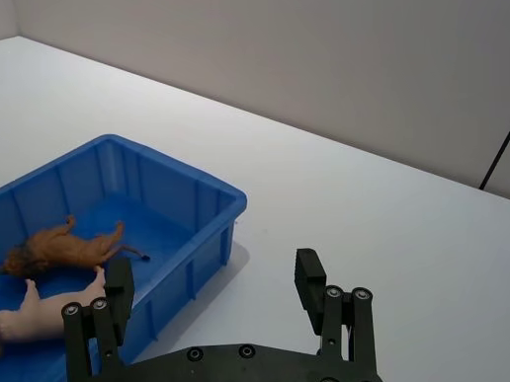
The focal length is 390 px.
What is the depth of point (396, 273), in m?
0.358
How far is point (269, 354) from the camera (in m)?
0.110
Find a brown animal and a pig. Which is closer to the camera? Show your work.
Brown animal: at (51, 248), depth ≈ 33.0 cm
Pig: at (37, 322), depth ≈ 27.6 cm
Depths: 27.6 < 33.0
Closer: pig
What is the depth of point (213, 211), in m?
0.360
